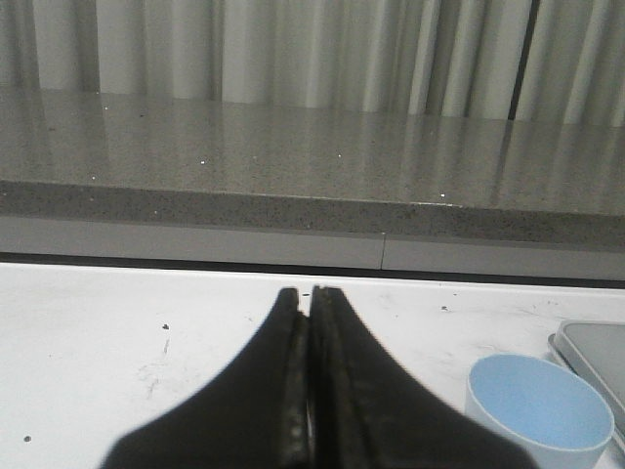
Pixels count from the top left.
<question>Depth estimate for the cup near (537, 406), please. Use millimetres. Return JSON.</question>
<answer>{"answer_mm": 311}</answer>
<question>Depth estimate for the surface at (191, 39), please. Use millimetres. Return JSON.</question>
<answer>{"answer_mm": 1007}</answer>
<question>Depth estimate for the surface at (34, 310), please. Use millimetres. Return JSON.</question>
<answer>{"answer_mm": 454}</answer>
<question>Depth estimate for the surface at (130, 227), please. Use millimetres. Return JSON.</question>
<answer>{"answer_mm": 533}</answer>
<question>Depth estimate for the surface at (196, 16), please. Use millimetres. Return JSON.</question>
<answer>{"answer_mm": 995}</answer>
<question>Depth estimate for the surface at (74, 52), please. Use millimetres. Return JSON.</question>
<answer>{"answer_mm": 1045}</answer>
